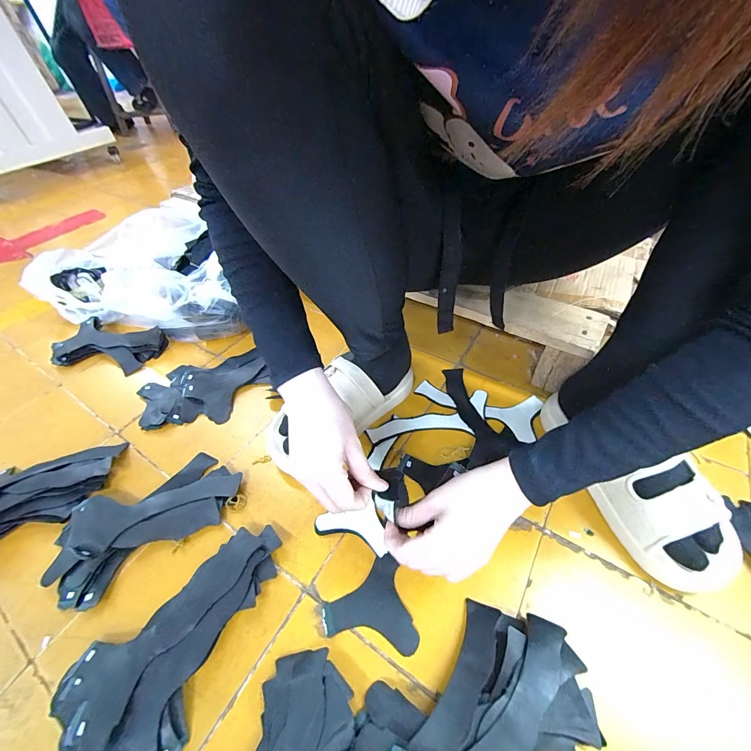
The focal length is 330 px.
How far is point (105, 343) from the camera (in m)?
0.630
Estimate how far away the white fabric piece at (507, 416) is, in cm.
53.1
